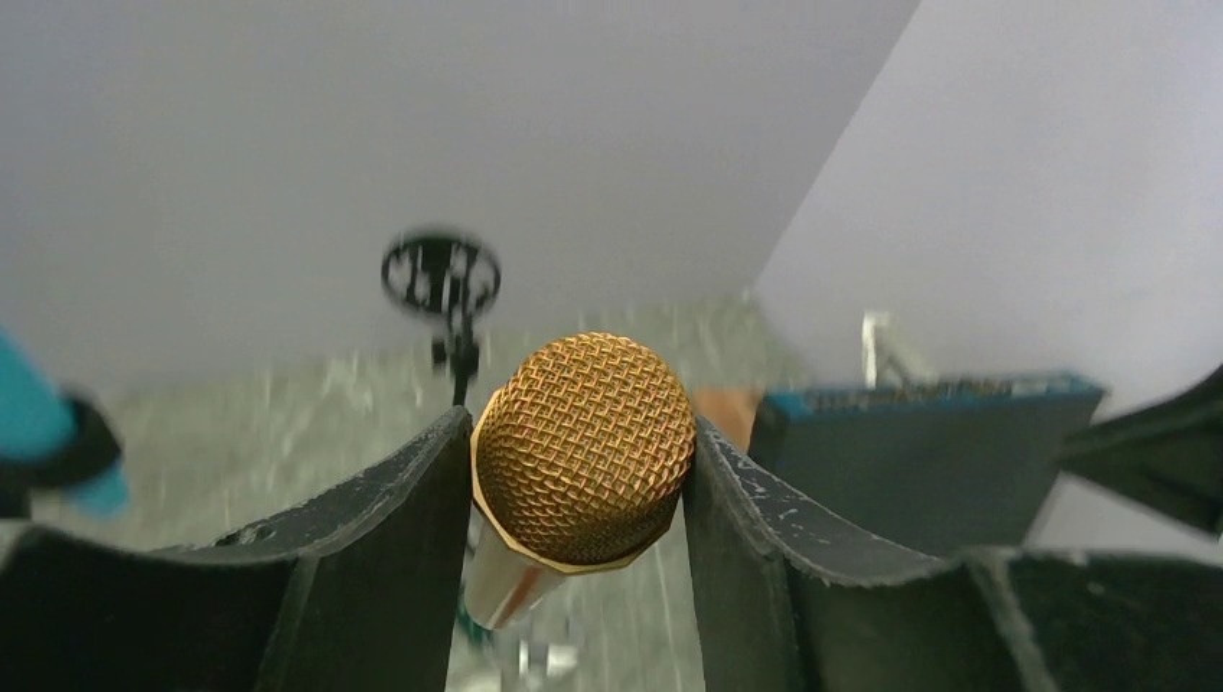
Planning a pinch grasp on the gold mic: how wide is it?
around 43 millimetres
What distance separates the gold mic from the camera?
around 124 millimetres
